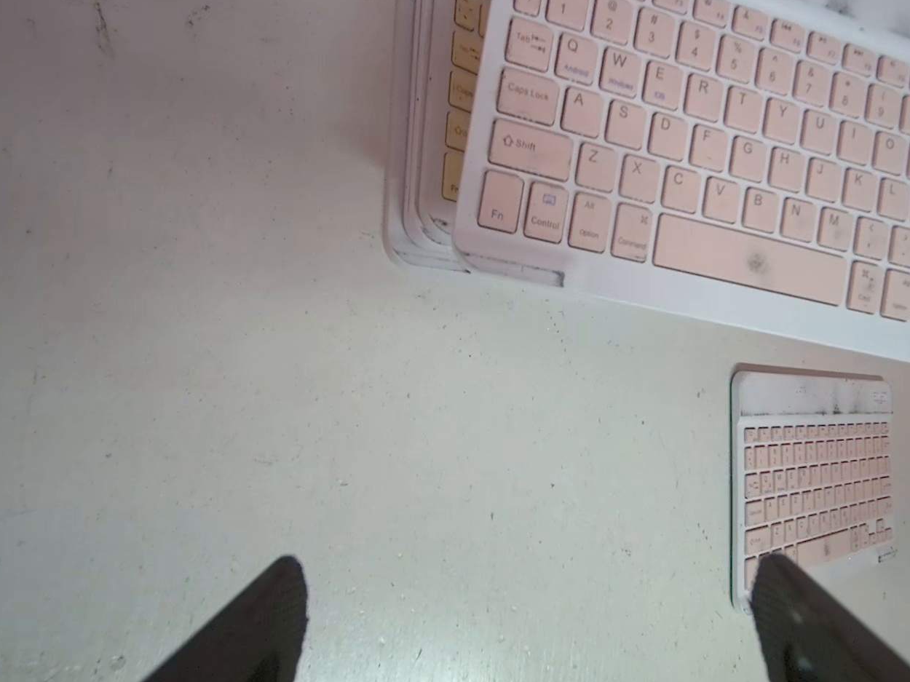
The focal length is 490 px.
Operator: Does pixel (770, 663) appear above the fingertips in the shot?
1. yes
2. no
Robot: 2
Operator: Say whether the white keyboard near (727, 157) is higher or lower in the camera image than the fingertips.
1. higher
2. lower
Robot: 1
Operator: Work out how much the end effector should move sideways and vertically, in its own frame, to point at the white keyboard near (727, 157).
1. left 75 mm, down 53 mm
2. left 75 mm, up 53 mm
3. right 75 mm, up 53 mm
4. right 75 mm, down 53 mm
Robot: 3
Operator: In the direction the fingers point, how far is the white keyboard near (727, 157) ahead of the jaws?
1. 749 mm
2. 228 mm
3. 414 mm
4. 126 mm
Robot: 4
